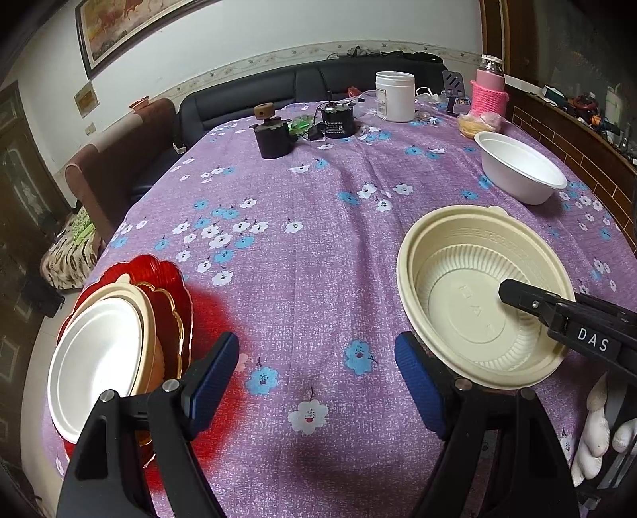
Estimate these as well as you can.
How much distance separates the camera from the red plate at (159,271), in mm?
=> It's about 174 mm away.
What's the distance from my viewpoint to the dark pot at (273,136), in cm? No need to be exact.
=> Roughly 35 cm.
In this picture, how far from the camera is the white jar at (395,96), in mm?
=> Roughly 380 mm from the viewpoint.
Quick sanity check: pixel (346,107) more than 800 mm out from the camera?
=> nope
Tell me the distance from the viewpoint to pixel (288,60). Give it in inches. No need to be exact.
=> About 45 in.
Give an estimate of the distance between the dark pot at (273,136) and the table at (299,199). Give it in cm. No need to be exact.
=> roughly 15 cm
